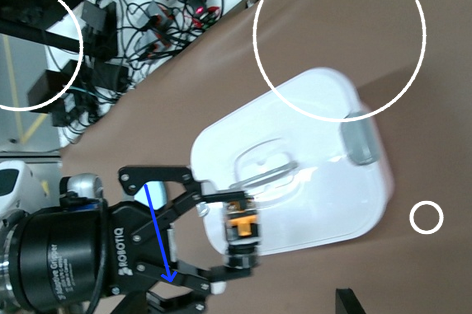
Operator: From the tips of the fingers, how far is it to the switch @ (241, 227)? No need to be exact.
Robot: 125 mm
